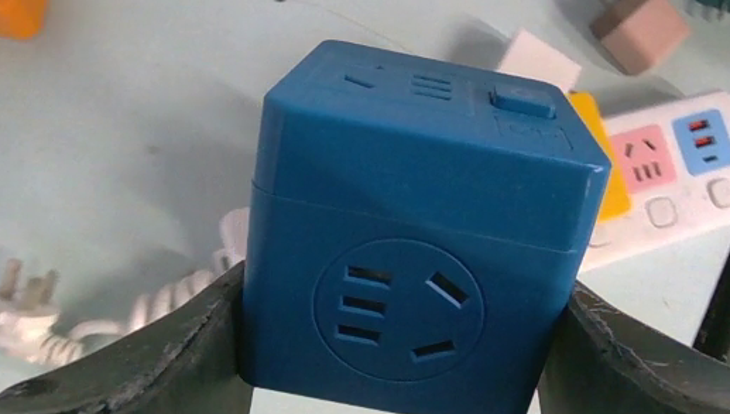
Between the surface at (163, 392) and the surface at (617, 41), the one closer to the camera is the surface at (163, 392).
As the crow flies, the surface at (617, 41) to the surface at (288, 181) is 31.7 centimetres.
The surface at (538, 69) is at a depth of 33.4 centimetres.
